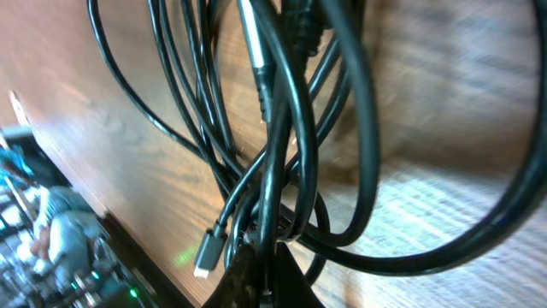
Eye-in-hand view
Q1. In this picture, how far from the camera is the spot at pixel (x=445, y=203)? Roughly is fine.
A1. 0.10 meters

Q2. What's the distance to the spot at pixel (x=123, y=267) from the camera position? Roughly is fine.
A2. 0.35 meters

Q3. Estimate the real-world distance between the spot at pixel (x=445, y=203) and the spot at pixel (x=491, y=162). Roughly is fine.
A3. 0.02 meters

